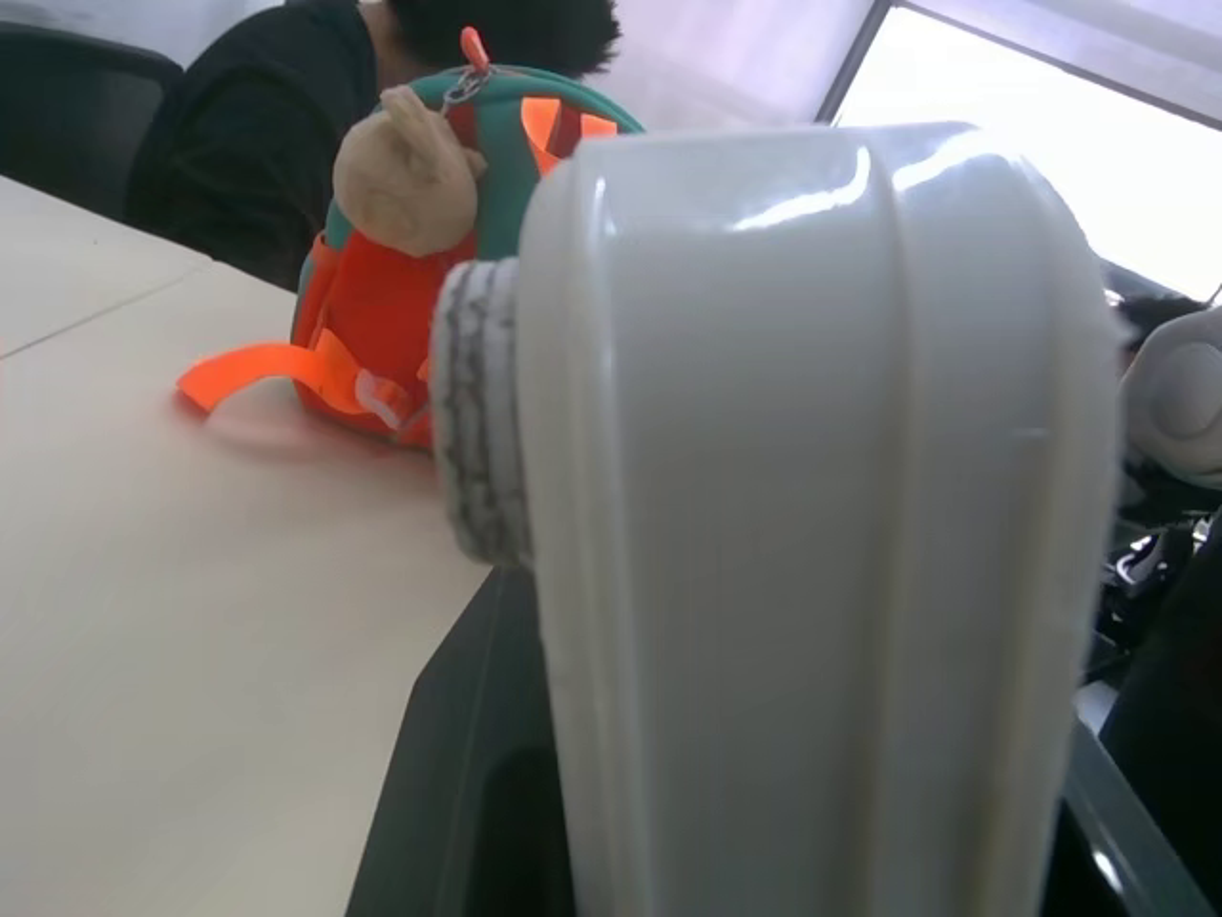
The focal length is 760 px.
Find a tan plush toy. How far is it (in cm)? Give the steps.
Pixel: (405, 172)
Endpoints: (364, 233), (453, 133)
Apparent size = √((453 − 364)² + (233 − 133)²) = 134 px
True size ≈ 7.0 cm
Depth = focal length × true size ÷ apparent size = 760 × 7.0 ÷ 134 = 39.7 cm
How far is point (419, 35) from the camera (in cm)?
87.4
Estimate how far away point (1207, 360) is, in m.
0.293
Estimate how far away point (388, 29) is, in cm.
86.5
